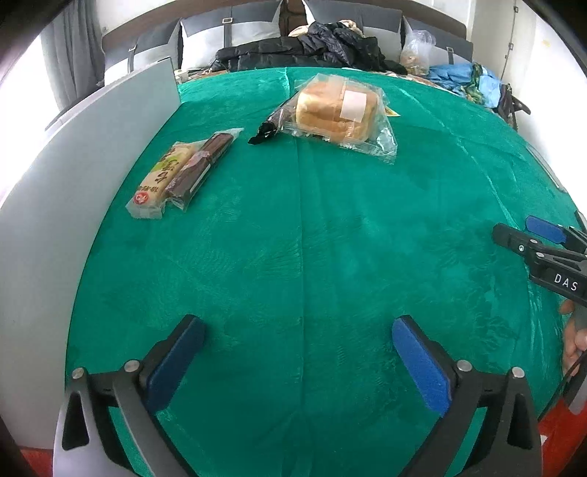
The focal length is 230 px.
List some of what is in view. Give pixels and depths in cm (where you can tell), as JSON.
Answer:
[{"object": "white box wall", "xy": [73, 176]}, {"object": "small dark wrapper", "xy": [270, 127], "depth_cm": 18.8}, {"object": "green cloth", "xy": [330, 257], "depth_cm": 13.2}]

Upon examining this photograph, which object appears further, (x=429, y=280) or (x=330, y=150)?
(x=330, y=150)

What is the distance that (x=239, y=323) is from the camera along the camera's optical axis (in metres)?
0.112

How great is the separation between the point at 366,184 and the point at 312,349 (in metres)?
0.130

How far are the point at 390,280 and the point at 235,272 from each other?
90 millimetres

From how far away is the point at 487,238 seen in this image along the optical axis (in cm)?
14.1

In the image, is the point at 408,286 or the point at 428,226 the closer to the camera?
the point at 408,286

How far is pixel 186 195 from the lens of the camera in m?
0.149

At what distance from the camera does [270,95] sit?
11.27 inches

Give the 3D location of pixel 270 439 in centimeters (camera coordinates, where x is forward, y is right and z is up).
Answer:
(7.9, -1.3, -8.8)

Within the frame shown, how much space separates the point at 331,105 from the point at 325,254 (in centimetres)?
13.6

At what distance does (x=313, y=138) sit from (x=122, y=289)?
20.8 cm

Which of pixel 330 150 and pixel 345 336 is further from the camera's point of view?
pixel 330 150

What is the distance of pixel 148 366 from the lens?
0.062m

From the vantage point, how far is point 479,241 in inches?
5.48

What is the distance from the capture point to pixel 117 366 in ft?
0.300

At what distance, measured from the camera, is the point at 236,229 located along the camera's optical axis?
0.473 ft

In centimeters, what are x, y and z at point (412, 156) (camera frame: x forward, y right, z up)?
(19.6, 11.8, 9.9)
